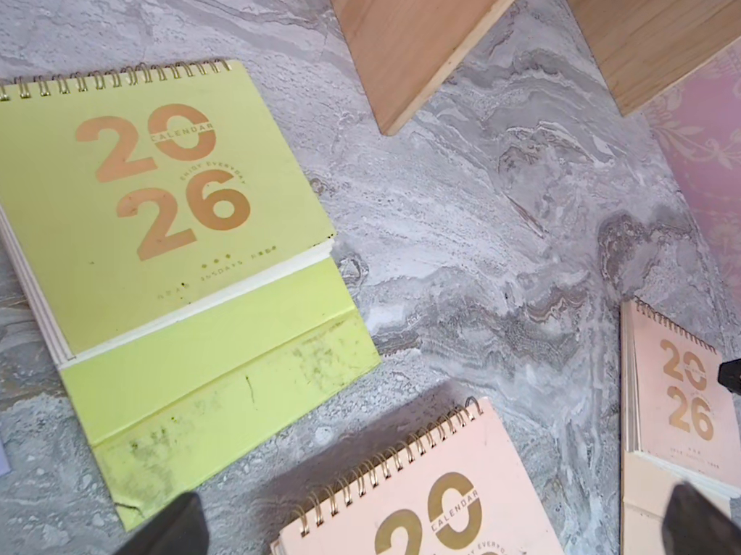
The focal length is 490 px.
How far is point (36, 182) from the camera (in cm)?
24.0
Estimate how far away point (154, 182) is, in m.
0.273
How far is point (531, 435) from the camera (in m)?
0.372
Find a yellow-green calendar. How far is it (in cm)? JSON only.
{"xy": [165, 228], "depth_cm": 26.7}
